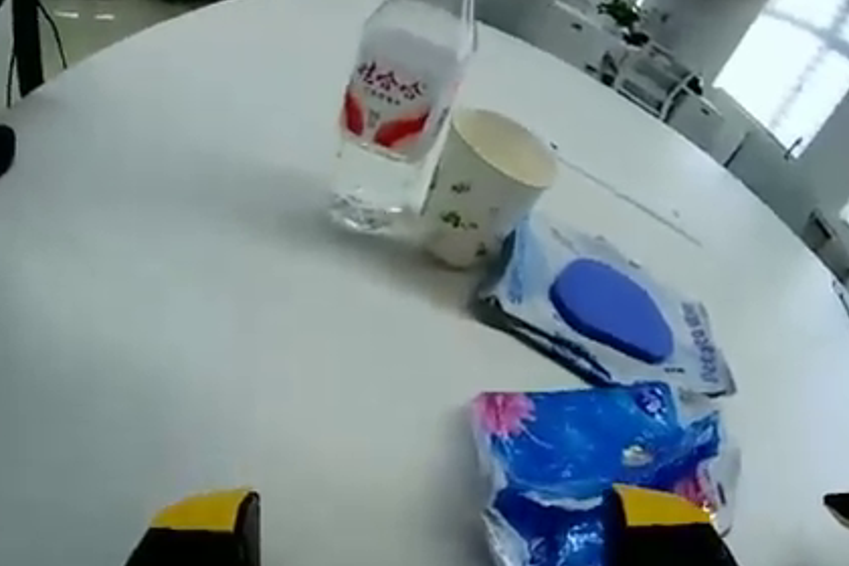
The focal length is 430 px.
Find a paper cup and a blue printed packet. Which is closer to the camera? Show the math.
Paper cup: pixel (496, 168), depth: about 20.0 cm
Blue printed packet: pixel (510, 300), depth: about 24.6 cm
Comparison: 20.0 < 24.6
Closer to the camera: paper cup
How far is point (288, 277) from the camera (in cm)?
21.6
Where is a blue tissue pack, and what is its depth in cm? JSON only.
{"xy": [550, 447], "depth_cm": 18.5}
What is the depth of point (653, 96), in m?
2.634
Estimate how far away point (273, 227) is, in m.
0.234
